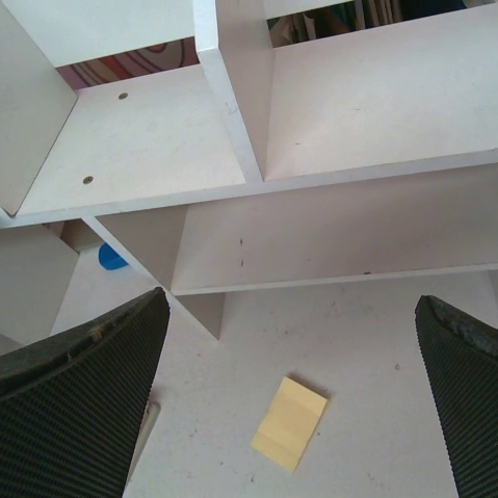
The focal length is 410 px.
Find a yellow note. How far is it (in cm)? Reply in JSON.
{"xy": [295, 410], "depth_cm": 41.2}
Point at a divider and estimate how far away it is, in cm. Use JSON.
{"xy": [233, 46], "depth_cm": 20.7}
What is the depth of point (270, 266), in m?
0.372
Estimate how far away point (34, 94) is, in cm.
31.8
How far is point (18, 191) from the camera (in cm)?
29.4
